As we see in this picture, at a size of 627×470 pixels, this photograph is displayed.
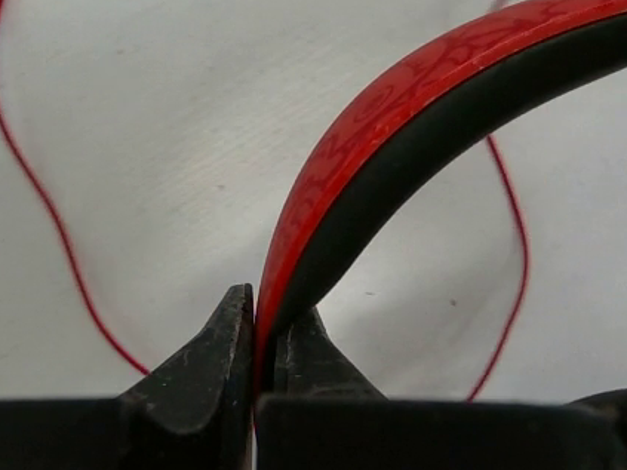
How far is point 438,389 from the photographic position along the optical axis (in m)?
0.307

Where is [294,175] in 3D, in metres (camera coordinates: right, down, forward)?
(-0.010, -0.030, 0.294)

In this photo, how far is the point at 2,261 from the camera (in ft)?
0.885

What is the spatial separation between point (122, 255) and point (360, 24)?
6.61 inches

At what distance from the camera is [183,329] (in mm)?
284

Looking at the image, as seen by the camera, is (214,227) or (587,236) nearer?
(214,227)

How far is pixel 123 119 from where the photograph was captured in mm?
280

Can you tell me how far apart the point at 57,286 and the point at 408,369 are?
180 millimetres

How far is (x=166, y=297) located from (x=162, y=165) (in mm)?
65

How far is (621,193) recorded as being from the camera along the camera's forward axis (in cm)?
32.5

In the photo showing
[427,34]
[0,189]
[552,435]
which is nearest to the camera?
[552,435]

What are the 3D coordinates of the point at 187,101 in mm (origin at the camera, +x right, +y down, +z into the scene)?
(-62, -66, 285)

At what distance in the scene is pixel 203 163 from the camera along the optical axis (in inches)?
11.28

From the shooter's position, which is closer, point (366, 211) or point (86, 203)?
point (366, 211)

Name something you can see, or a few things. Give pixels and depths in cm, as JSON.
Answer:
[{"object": "table", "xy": [159, 100], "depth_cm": 28.3}, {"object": "red-black headband", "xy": [455, 71], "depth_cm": 10.1}]

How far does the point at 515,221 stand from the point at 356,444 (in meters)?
0.301

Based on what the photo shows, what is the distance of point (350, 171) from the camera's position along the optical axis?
103 mm

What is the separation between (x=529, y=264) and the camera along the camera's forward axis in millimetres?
316
